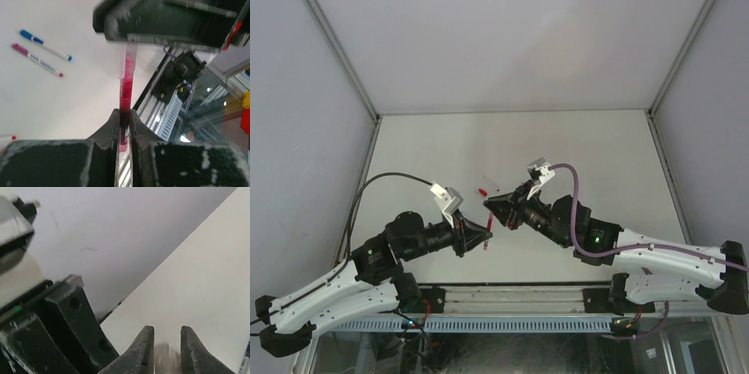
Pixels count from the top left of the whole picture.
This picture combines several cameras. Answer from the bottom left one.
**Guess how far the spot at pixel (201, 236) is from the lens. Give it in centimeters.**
around 70.2 centimeters

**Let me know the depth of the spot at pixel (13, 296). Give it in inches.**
around 7.5 inches

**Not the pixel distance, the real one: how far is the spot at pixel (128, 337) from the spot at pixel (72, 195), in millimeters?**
around 312 millimeters

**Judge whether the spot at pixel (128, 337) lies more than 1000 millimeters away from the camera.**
no

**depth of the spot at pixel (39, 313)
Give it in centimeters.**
around 18.9 centimeters

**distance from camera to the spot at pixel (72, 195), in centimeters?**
around 66.4 centimeters

